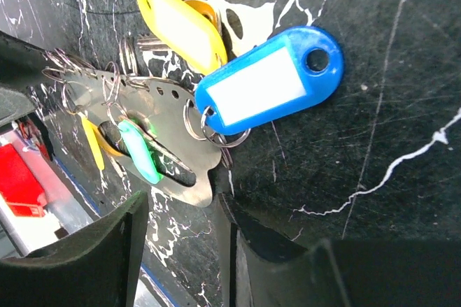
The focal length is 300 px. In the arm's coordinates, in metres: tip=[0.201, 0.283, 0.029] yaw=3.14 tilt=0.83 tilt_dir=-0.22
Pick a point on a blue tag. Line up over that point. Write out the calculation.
Blue tag: at (266, 85)
Where the gripper would land: (200, 184)
Error right in the image ≈ 0.034 m
Error up in the image ≈ 0.070 m
Image right, in the arm's axes = (cos(yaw), sin(yaw)) = (cos(3.14), sin(3.14)) = (-1.000, 0.002)
Image up, in the arm's axes = (-sin(yaw), cos(yaw)) = (-0.002, -1.000)
Move = error right * image right + error up * image up = 0.034 * (-1.000, 0.002) + 0.070 * (-0.002, -1.000) = (-0.034, -0.070) m
Goal = tip + move = (0.201, 0.283) + (-0.034, -0.070) = (0.167, 0.213) m
Length of the move = sqrt((-0.034)^2 + (-0.070)^2) = 0.078 m
Lined up already (within 0.02 m)? 0.078 >= 0.02, so no
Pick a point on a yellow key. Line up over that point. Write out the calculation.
Yellow key: at (180, 26)
Where the gripper would land: (200, 184)
Error right in the image ≈ -0.006 m
Error up in the image ≈ 0.077 m
Image right, in the arm's axes = (cos(yaw), sin(yaw)) = (cos(3.14), sin(3.14)) = (-1.000, 0.002)
Image up, in the arm's axes = (-sin(yaw), cos(yaw)) = (-0.002, -1.000)
Move = error right * image right + error up * image up = -0.006 * (-1.000, 0.002) + 0.077 * (-0.002, -1.000) = (0.006, -0.077) m
Goal = tip + move = (0.201, 0.283) + (0.006, -0.077) = (0.207, 0.206) m
Length of the move = sqrt(0.006^2 + (-0.077)^2) = 0.077 m
Lined up already (within 0.02 m)? 0.077 >= 0.02, so no
